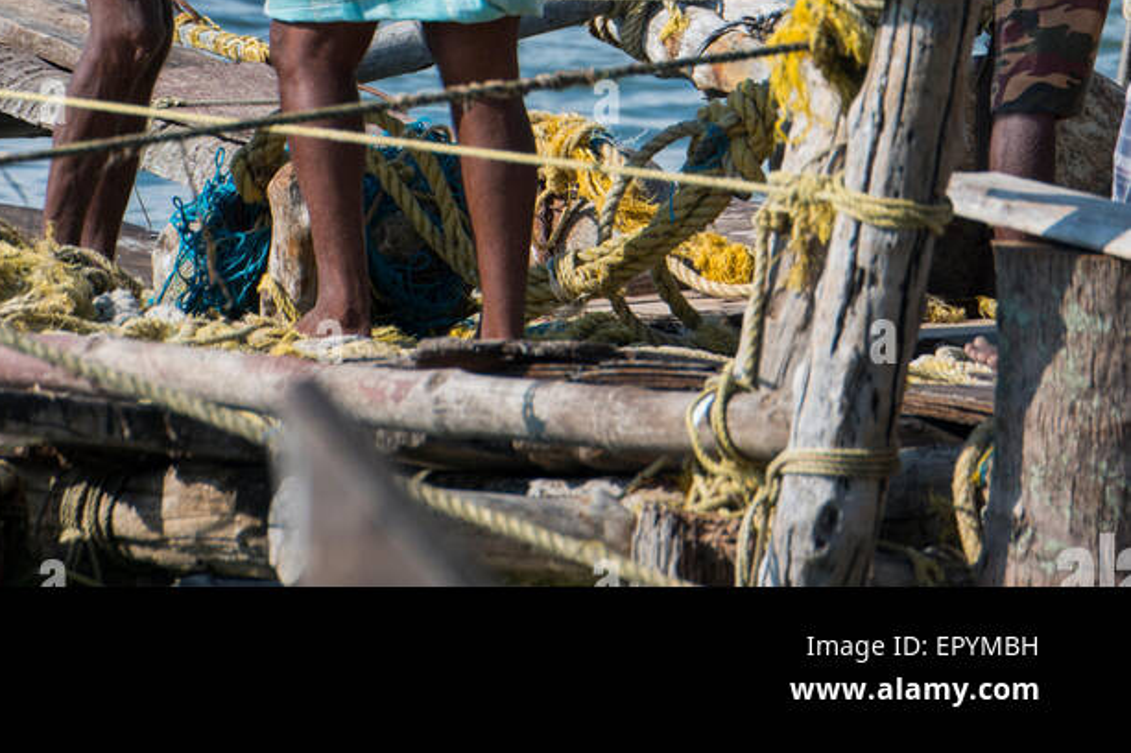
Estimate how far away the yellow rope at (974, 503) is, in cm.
860.9
